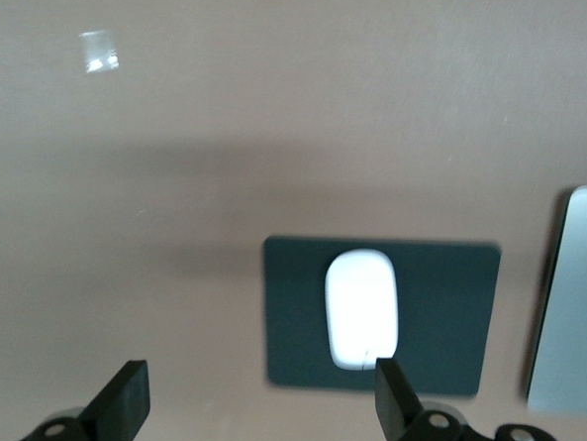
Input: Which is the far one, pixel <85, 188> or pixel <348, 4>?
Output: pixel <85, 188>
Input: Please report the distance between the lens and pixel <283, 48>. Roughly is fine.
Output: roughly 30 centimetres
Input: In this photo, does pixel <63, 278> lie less than 61 centimetres from the point the shot was taken from?
Output: yes
Input: Let me know the depth of pixel <147, 152>. Roughly is fine.
Output: roughly 33 centimetres
Input: What's the depth to pixel <342, 111>? Roughly is fine.
Output: roughly 31 centimetres
Input: Need depth of pixel <37, 27> from the camera. Roughly is fine.
Output: roughly 31 centimetres
